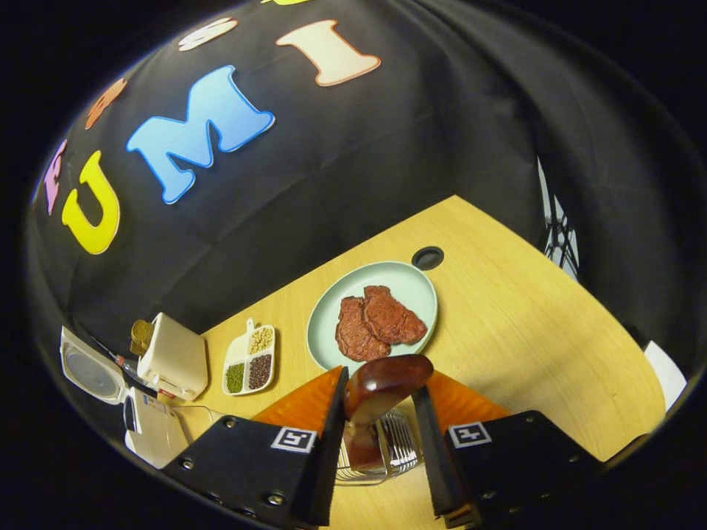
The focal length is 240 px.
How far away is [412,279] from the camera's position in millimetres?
328

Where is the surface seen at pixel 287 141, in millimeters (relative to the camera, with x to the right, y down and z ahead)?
(-150, -303, 439)

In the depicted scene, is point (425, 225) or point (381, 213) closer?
point (425, 225)

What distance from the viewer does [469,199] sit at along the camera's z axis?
526 millimetres

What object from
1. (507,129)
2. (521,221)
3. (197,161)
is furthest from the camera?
(521,221)

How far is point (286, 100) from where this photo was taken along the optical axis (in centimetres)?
37.9

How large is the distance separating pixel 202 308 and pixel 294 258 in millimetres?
359

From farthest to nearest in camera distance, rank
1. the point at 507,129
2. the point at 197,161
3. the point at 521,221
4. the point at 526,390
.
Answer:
the point at 521,221, the point at 197,161, the point at 507,129, the point at 526,390

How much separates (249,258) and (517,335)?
590 millimetres

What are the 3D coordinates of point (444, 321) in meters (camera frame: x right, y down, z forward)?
(0.111, 0.079, 0.270)

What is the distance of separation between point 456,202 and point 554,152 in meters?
0.28

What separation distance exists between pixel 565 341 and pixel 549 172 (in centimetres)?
46.0

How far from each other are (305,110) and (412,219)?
36.6 centimetres

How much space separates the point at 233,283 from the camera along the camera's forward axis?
0.60 meters

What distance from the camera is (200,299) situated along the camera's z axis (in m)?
0.59

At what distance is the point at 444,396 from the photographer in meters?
0.09

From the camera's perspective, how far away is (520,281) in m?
0.25

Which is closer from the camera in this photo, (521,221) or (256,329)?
(256,329)

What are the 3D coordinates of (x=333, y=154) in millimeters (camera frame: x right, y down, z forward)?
(-48, -275, 469)

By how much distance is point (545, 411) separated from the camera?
0.406 feet

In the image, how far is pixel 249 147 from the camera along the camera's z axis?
43.0 cm

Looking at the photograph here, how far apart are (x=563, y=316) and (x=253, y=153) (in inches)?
24.76

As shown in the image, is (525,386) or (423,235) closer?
(525,386)
